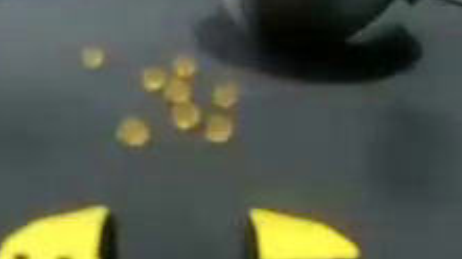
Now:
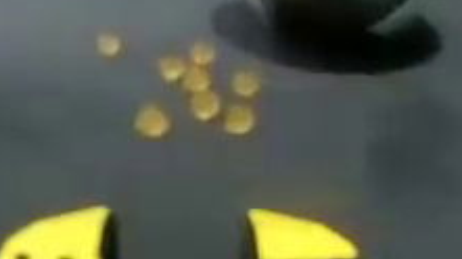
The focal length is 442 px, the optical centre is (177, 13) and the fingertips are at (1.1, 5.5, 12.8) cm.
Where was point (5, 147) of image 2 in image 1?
out of view
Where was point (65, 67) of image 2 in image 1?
[51, 78]
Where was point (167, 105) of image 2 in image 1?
[147, 116]
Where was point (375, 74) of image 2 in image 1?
[357, 83]
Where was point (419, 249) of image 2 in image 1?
[412, 250]
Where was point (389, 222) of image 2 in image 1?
[382, 224]
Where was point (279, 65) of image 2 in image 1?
[260, 75]
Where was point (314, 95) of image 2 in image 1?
[296, 103]
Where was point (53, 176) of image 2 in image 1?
[41, 183]
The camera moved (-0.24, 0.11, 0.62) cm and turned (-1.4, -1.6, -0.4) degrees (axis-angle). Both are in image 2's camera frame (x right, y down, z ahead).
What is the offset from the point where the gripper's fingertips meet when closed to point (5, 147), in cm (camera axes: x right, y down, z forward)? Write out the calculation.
Match in image 1: out of view, so can't triangulate
Estimated depth ≈ 20.5 cm
Right of the camera ≈ -8.8 cm
Down from the camera ≈ 6.8 cm
Offset = (right, down, depth) − fingertips = (-8.8, 6.8, 20.5) − (1.1, 5.5, 12.8) = (-9.9, 1.3, 7.7) cm
Is that point where the fingertips would close? no
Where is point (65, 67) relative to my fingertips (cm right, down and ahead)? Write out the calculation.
Match in image 1: (51, 78)
Lens distortion: small
With the camera's turn undone = (51, 78) rotated by (1.4, 1.6, 0.4) degrees = (64, 66)
Shift in x = 64 − 65 = -1 px, too small to triangulate
Estimated depth ≈ 29.7 cm
Right of the camera ≈ -7.7 cm
Down from the camera ≈ 3.8 cm
Offset = (right, down, depth) − fingertips = (-7.7, 3.8, 29.7) − (1.1, 5.5, 12.8) = (-8.8, -1.7, 16.9) cm
Is that point where the fingertips would close? no
